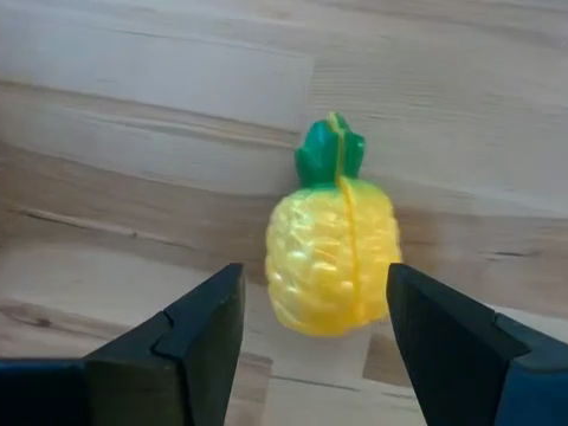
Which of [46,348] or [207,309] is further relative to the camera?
[46,348]

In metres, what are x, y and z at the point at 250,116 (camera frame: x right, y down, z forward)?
(-0.014, -0.041, 0.162)

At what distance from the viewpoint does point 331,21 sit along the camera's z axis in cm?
15.7

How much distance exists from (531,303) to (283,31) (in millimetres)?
155

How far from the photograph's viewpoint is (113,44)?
0.164 meters

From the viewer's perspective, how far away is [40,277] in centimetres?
17.5

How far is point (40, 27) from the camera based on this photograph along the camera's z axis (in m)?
0.166

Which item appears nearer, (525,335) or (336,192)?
(525,335)

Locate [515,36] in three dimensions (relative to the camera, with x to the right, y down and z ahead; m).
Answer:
(0.093, -0.071, 0.152)

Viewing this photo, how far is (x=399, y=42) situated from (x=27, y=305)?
0.202 metres

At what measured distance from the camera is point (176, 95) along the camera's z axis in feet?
0.538

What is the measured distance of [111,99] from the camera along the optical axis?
0.166 meters

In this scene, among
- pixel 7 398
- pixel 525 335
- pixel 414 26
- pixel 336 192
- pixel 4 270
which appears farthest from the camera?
pixel 4 270

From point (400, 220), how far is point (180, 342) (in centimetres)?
12.0

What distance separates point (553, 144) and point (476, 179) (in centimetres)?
3.4

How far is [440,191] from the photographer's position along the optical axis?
159 millimetres

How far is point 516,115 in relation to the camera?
0.506 ft
